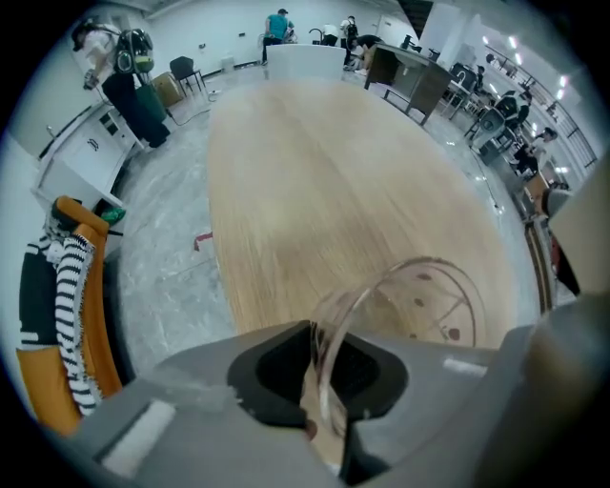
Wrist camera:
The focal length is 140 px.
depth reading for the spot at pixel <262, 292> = 12.1 cm
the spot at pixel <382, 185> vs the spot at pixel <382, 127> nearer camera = the spot at pixel <382, 185>
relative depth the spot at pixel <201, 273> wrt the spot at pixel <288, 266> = 42.6 cm
